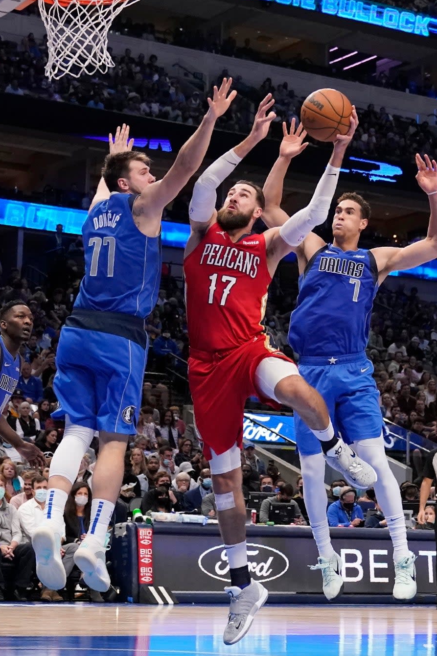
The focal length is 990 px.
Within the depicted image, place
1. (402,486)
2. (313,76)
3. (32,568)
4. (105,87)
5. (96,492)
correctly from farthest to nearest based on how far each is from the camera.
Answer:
1. (313,76)
2. (105,87)
3. (402,486)
4. (32,568)
5. (96,492)

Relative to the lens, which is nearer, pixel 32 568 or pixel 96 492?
pixel 96 492

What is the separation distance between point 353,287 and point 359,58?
113 feet

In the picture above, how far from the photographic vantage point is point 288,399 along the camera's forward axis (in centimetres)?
606

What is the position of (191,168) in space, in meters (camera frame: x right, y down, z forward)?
(-0.16, -0.95, 5.84)

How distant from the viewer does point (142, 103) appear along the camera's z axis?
96.7 feet

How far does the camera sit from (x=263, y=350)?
21.0 ft

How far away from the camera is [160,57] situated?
32.9 meters

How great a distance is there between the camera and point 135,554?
1226 cm

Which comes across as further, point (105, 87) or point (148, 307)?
point (105, 87)

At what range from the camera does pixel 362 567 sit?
13727mm

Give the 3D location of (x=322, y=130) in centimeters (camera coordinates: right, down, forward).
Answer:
(80, -153, 761)

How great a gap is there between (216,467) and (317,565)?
166 centimetres

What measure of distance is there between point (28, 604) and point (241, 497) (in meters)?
5.76

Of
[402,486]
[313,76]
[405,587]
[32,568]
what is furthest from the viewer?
[313,76]

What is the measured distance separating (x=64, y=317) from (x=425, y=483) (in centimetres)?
1212

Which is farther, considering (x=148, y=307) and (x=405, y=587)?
(x=405, y=587)

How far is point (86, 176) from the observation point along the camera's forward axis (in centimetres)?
3384

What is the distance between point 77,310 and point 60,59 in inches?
193

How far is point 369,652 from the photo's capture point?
6655 millimetres

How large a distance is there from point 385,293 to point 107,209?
28.1m

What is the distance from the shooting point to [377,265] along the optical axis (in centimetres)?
811

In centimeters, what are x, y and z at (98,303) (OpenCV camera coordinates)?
(-75, -15, 619)
